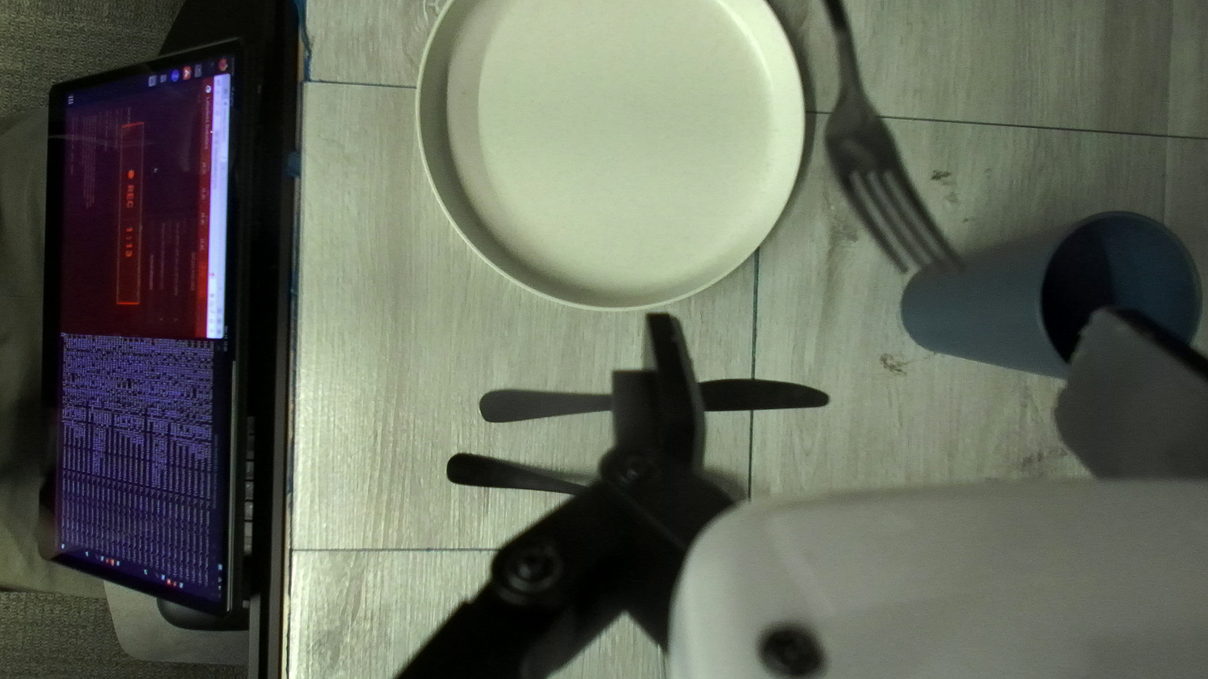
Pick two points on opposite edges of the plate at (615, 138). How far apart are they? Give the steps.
Physical size: about 24.6 cm
Edges: (423, 154), (802, 154)
Size in the image = 802 - 423 = 379 px
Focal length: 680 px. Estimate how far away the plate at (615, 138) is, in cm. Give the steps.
Distance = focal length * physical size / size in the image = 680 * 24.6 / 379 = 44.1 cm
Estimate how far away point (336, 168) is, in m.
0.444
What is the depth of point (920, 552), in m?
0.076
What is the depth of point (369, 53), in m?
0.445
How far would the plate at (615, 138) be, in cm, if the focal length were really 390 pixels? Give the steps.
Distance = focal length * physical size / size in the image = 390 * 24.6 / 379 = 25.3 cm
